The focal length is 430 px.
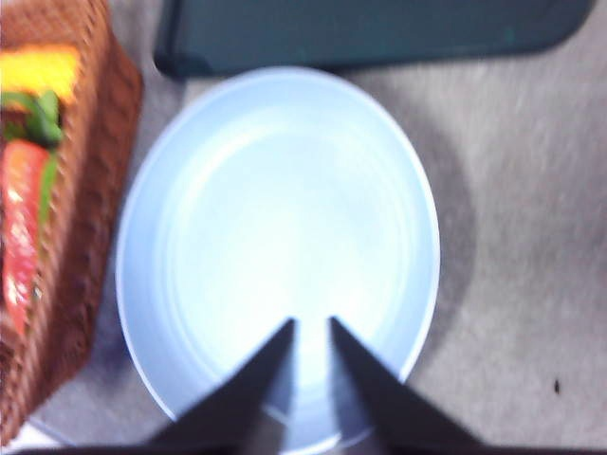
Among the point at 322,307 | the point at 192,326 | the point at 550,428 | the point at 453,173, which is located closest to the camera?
the point at 550,428

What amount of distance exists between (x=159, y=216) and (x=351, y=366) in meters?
0.206

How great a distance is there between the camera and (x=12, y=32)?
32.8 centimetres

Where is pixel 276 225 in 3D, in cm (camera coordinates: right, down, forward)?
(-2.0, -0.1, 24.8)

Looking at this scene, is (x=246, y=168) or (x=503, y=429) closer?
(x=503, y=429)

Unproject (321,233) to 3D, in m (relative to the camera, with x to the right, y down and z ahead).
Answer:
(0.006, 0.004, 0.233)

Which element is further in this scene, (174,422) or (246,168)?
(246,168)

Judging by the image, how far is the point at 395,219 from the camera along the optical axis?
0.701 feet

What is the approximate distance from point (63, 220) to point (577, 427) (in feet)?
0.898

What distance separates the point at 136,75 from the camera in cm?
30.9

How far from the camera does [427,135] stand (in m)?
0.212

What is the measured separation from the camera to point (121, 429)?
0.285 meters

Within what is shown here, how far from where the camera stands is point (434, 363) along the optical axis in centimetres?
19.6

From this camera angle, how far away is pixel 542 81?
0.190 metres

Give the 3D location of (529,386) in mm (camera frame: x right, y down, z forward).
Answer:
(90, 66, 177)

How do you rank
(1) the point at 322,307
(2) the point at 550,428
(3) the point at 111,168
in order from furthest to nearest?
(3) the point at 111,168 → (1) the point at 322,307 → (2) the point at 550,428

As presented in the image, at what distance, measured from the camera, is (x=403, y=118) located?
8.65 inches

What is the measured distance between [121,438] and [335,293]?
18.3cm

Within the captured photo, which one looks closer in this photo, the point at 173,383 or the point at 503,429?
the point at 503,429

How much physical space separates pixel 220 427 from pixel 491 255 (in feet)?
0.508

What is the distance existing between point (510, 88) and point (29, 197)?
0.297 m

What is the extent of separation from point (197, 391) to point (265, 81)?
17.7cm

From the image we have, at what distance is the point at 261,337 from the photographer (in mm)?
242
